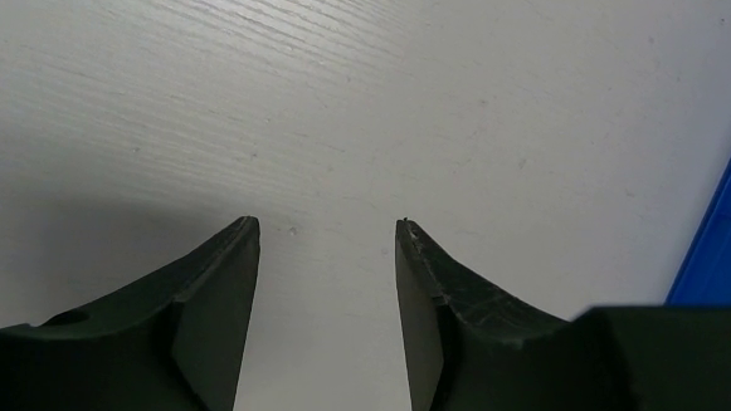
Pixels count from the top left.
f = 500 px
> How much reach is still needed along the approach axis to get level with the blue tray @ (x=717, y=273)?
approximately 9.4 centimeters
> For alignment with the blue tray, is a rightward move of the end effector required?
yes
